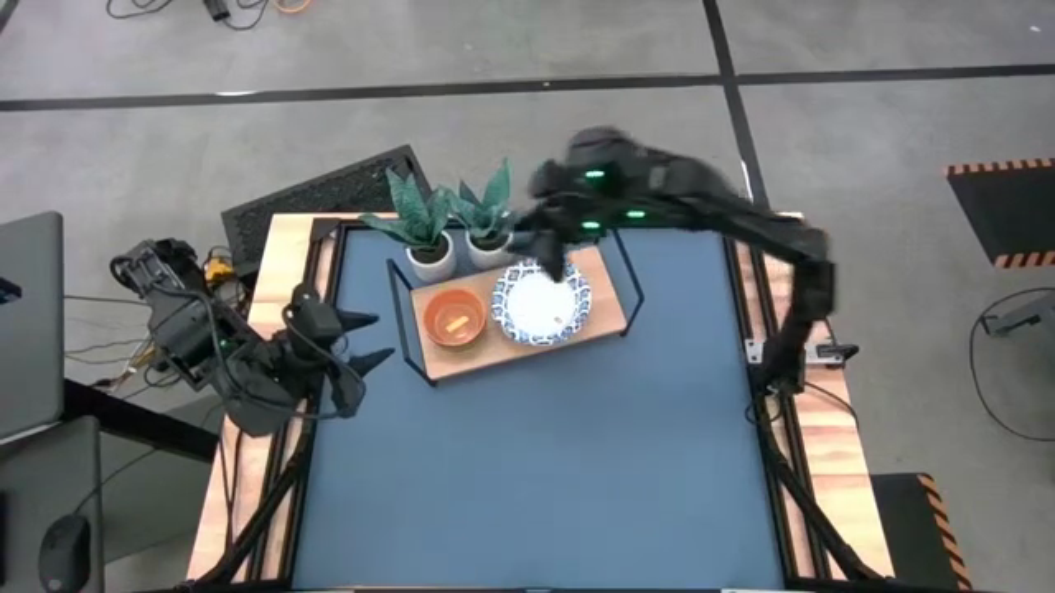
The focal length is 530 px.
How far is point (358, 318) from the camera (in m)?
0.704
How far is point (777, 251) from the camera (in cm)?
63.4
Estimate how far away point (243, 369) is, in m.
0.553
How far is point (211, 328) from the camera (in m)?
0.557
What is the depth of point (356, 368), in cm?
64.2
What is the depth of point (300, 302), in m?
0.612
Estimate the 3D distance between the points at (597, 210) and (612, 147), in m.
0.095
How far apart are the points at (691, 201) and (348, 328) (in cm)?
47.0
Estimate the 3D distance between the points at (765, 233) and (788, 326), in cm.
23.7
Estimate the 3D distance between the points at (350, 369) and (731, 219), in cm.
48.8
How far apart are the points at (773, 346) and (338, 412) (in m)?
0.711
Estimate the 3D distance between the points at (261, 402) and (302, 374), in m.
0.100
